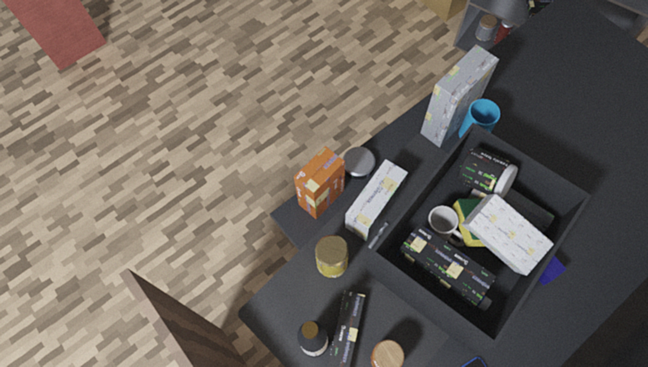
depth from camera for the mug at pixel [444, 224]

About 1.22m

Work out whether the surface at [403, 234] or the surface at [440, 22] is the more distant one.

The surface at [440, 22]

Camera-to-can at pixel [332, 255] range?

About 1.09m

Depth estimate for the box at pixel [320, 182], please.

About 1.10m

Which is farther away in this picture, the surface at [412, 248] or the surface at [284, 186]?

The surface at [284, 186]

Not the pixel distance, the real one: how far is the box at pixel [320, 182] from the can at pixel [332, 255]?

About 0.16m

